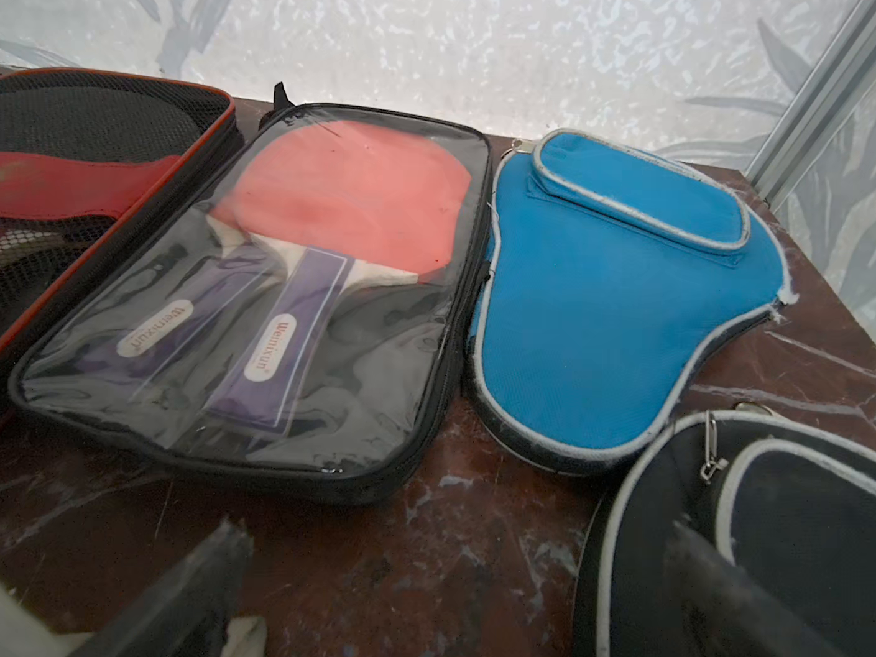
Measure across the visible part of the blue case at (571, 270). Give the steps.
Real size ≈ 15.8 cm
Edges: (493, 192), (684, 384)
Apparent size = sqrt((684 - 493)^2 + (384 - 192)^2) = 271 px
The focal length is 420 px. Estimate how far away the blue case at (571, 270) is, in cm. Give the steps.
Distance = focal length * real size / apparent size = 420 * 15.8 / 271 = 24.5 cm
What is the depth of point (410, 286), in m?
0.225
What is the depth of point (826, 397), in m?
0.242
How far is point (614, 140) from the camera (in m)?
0.433
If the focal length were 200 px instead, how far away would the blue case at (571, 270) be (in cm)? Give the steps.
Distance = focal length * real size / apparent size = 200 * 15.8 / 271 = 11.7 cm
